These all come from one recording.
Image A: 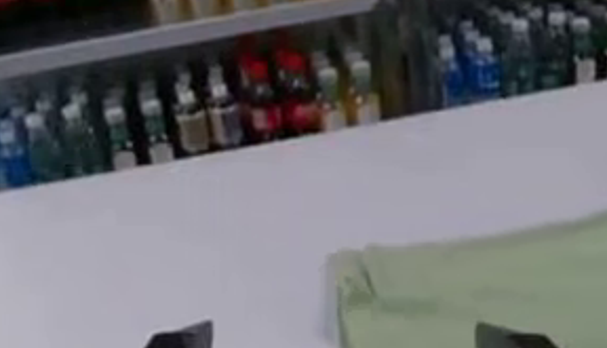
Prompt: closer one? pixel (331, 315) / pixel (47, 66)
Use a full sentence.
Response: Between pixel (47, 66) and pixel (331, 315), the nearer to the camera turns out to be pixel (331, 315).

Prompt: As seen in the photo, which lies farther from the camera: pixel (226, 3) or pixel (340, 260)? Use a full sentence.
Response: In this photo, of pixel (226, 3) and pixel (340, 260), the more distant one is pixel (226, 3).

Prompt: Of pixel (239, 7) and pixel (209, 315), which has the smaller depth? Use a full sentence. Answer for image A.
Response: Comparing pixel (239, 7) and pixel (209, 315), the smaller distance from the camera belongs to pixel (209, 315).

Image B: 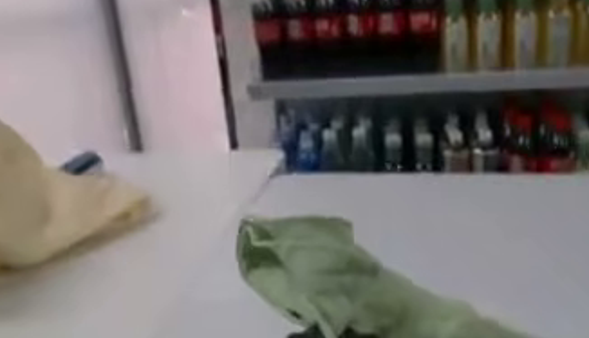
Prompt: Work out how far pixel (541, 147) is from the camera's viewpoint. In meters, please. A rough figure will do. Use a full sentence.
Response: The depth at pixel (541, 147) is 1.35 m.

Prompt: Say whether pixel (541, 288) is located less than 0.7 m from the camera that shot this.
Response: yes

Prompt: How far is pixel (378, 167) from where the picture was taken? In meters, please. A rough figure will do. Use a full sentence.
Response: Measured from the camera, pixel (378, 167) is 1.45 m away.

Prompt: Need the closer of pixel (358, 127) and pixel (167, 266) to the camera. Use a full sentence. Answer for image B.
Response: Of pixel (358, 127) and pixel (167, 266), the shallower in depth is pixel (167, 266).

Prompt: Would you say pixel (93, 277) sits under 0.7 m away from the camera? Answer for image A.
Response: yes

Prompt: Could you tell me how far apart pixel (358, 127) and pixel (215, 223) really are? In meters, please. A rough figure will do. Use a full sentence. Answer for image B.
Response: The direct distance between pixel (358, 127) and pixel (215, 223) works out to 0.92 m.

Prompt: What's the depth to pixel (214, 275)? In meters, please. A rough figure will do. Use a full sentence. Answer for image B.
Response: The estimated depth of pixel (214, 275) from the camera is 0.47 m.

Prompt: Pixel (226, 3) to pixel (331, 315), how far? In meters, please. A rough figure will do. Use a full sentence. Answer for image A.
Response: As the crow flies, pixel (226, 3) to pixel (331, 315) is 1.03 m.

